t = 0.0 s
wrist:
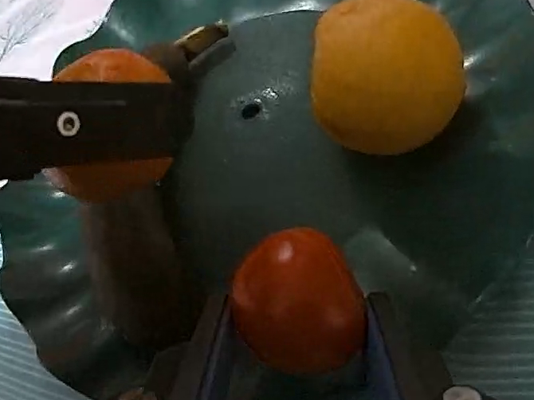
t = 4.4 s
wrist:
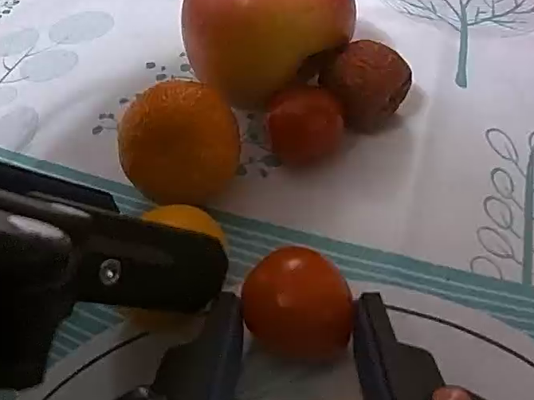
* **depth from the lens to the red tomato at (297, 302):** 4.4 in.
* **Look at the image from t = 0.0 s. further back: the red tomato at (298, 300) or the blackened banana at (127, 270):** The blackened banana.
